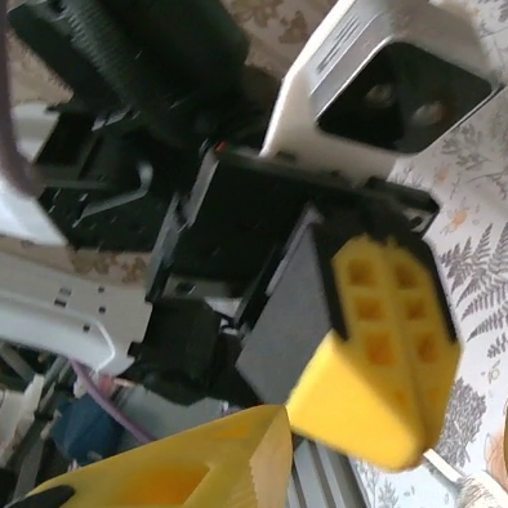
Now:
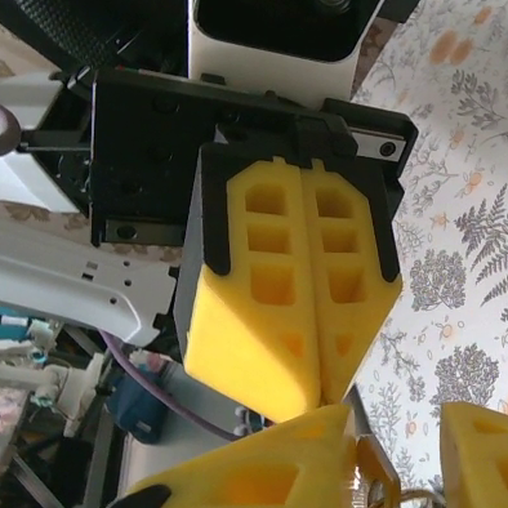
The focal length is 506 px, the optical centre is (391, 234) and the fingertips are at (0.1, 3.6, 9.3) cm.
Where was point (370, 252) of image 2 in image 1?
[435, 318]
